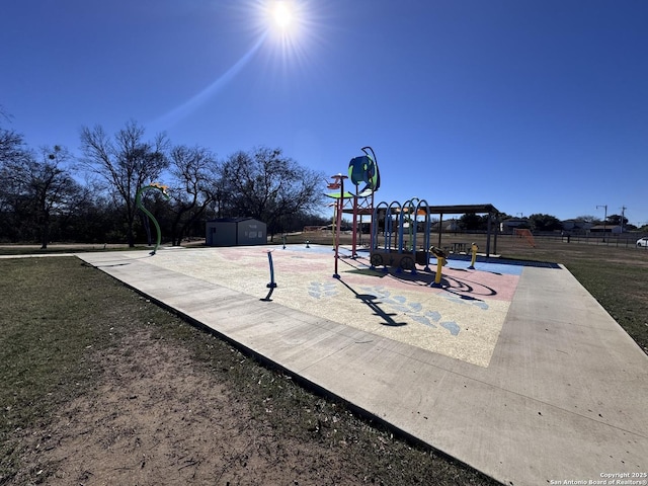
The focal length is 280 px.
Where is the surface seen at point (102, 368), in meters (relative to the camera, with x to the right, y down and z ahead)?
(-2.74, 1.55, 3.48)

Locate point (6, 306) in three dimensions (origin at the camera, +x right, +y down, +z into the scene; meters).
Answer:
(-6.65, 1.33, 5.89)

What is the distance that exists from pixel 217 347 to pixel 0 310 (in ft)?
16.9

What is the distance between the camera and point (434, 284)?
8.70 m

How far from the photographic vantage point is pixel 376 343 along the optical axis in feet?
13.6

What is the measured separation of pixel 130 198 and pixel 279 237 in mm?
23353

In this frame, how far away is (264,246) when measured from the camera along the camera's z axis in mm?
25891

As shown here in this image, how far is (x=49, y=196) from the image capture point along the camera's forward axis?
22.6m

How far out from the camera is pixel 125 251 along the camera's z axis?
19234 mm

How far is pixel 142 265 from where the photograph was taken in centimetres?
1209

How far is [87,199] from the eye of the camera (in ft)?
104

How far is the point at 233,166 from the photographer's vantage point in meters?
39.1

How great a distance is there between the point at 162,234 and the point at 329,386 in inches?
1828

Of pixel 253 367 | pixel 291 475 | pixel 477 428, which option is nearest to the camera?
pixel 291 475

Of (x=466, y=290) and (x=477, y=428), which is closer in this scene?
(x=477, y=428)

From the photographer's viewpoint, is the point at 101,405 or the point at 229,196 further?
the point at 229,196

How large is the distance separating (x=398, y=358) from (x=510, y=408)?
4.18ft

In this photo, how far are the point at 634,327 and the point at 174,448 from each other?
754 centimetres

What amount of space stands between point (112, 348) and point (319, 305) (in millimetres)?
3636

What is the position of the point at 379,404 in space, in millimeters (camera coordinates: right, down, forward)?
(528, 1546, 2689)

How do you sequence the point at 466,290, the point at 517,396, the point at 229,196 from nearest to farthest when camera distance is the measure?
the point at 517,396 → the point at 466,290 → the point at 229,196

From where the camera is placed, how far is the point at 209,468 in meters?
2.02

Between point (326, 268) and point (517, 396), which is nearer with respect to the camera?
point (517, 396)
